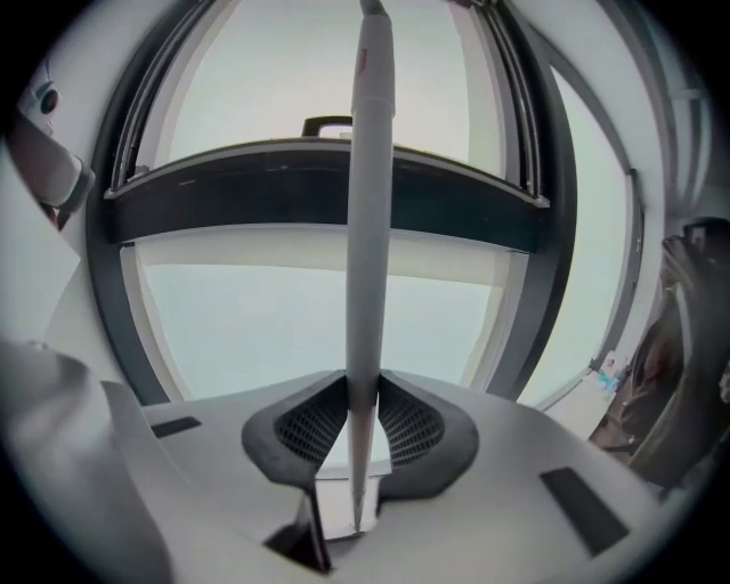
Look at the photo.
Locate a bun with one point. This image doesn't seem to have a bun in it.
Camera-to-handle near <367, 228> range? Roughly is fine. Its depth is about 3 inches.
